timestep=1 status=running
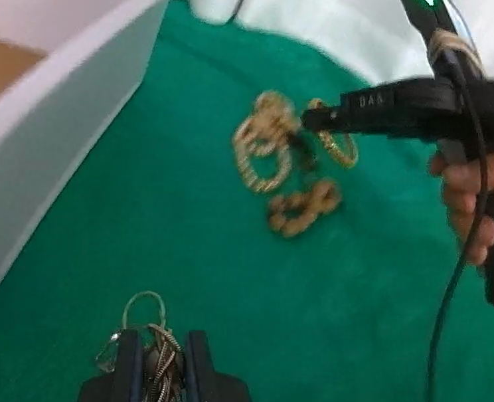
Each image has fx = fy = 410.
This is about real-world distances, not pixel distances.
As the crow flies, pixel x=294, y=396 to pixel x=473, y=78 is 21 centimeters.
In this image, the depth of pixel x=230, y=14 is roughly 53 centimeters.
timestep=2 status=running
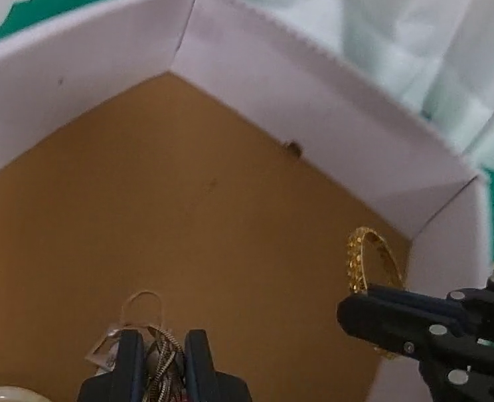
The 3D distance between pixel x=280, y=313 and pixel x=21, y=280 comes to 16 centimeters.
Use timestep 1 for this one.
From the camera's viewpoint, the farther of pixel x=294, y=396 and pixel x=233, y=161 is pixel x=233, y=161.
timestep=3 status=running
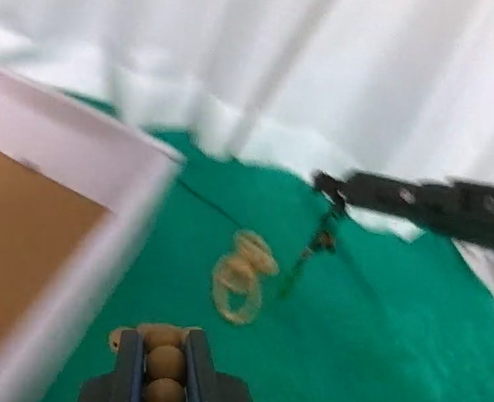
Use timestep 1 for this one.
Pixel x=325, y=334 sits 26 centimeters from the camera.
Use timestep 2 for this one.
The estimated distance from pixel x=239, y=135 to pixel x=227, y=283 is 15 centimeters.
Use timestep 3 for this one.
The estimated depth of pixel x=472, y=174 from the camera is 78 centimeters.
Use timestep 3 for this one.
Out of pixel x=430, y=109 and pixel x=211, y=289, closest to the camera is pixel x=211, y=289.
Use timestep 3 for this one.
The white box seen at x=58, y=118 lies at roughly 40 centimeters from the camera.
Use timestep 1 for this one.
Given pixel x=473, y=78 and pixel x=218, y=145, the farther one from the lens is pixel x=218, y=145.
